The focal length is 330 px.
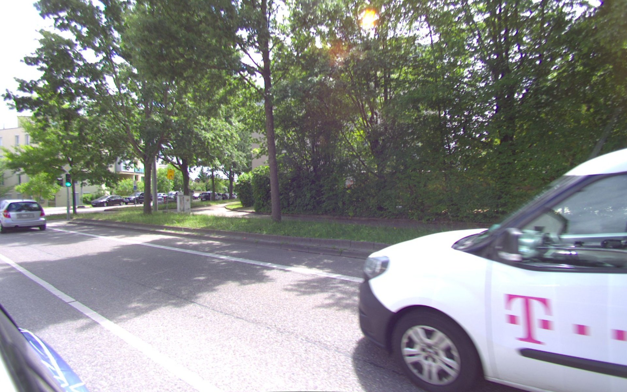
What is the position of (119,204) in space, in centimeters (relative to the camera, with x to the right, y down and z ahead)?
(-2638, 131, 4546)

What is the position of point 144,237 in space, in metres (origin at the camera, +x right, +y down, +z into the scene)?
(-6.77, 1.70, 13.43)

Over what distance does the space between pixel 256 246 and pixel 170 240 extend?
15.2 feet

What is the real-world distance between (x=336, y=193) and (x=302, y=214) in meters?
2.34

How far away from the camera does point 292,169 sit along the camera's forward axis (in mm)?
20059

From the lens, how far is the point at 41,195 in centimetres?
4316

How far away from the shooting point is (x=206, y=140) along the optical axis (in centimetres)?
1916

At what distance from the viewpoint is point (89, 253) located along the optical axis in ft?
31.8

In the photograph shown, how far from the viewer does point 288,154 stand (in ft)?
61.3

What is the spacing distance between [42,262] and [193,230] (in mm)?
4940

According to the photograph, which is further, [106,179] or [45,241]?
[106,179]

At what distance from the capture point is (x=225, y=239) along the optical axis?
11.1 meters

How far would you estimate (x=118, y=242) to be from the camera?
38.8 ft

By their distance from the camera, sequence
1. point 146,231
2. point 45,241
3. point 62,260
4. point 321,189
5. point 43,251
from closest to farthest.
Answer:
point 62,260, point 43,251, point 45,241, point 146,231, point 321,189

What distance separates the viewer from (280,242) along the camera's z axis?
9.59 meters

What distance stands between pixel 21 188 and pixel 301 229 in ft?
162

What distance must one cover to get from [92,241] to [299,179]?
967 centimetres

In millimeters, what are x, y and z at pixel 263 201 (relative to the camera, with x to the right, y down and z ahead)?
(-2789, 412, 20190)

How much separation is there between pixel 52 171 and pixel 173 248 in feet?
75.1

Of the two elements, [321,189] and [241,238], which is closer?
[241,238]

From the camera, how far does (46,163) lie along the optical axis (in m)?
26.2

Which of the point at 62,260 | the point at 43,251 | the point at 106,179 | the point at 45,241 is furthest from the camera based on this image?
the point at 106,179

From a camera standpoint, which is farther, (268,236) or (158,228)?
(158,228)
